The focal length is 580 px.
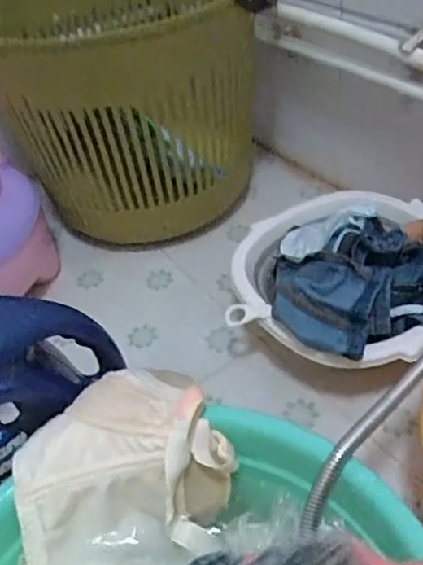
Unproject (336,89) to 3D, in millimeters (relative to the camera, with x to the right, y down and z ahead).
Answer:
(173, -267, 794)

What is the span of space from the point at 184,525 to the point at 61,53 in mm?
511

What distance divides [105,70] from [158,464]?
1.461ft

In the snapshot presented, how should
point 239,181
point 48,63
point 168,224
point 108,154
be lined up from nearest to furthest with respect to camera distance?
point 48,63, point 108,154, point 168,224, point 239,181

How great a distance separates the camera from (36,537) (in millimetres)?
473

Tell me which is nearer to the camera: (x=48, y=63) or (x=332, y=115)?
(x=48, y=63)

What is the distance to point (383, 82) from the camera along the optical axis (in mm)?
717

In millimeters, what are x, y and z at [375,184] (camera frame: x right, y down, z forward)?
(259, -155, 911)

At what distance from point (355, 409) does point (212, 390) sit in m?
0.17

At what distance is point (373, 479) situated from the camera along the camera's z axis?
444mm

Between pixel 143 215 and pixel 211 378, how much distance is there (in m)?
0.26

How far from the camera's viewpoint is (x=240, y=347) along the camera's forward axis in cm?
75.2

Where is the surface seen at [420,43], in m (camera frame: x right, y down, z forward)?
(0.240, -0.275, 0.656)

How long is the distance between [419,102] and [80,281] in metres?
0.53

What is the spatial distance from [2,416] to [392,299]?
0.39 m

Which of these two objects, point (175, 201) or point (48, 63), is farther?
point (175, 201)

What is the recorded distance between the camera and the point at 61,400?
544mm

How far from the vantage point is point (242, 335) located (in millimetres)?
759

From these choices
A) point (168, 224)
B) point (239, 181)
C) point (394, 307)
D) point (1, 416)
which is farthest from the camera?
point (239, 181)

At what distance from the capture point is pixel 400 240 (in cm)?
62.3

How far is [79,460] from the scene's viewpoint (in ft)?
1.60

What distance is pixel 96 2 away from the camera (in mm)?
956

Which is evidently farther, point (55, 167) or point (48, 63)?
point (55, 167)
